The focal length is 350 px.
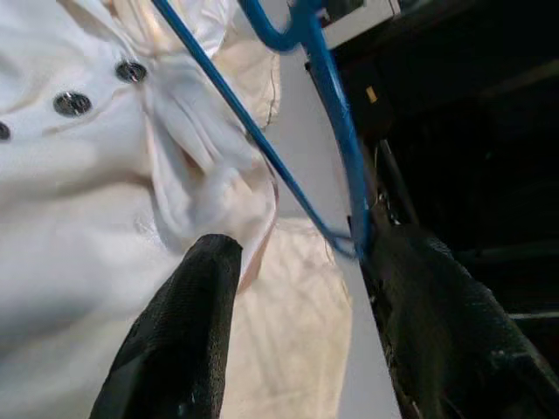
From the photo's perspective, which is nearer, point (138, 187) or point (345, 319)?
point (138, 187)

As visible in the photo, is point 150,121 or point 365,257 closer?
point 365,257

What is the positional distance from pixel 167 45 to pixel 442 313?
175 millimetres

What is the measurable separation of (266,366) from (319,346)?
4.07 inches

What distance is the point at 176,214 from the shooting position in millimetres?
150

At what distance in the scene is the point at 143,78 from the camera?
0.168 meters

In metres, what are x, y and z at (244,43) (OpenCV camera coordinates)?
(-0.037, -0.179, 0.389)

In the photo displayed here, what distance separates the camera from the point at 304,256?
42.5 cm

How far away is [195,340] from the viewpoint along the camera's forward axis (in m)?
0.063

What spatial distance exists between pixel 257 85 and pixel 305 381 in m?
0.304

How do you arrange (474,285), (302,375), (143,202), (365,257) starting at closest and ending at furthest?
1. (474,285)
2. (365,257)
3. (143,202)
4. (302,375)

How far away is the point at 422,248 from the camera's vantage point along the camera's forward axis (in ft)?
0.263

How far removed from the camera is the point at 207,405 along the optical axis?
64 millimetres

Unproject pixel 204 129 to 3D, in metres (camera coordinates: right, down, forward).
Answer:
(-0.035, -0.036, 0.168)

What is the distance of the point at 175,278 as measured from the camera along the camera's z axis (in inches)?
2.94

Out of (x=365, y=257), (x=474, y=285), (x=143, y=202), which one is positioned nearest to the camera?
(x=474, y=285)

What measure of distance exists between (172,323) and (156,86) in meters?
0.137

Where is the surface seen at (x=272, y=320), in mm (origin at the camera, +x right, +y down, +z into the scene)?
(-6, 108, 332)

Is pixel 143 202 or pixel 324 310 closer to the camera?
pixel 143 202

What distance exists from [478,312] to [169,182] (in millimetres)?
127

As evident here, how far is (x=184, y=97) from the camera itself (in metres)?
0.171

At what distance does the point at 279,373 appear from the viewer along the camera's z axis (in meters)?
0.314

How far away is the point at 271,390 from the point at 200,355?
26.8 cm
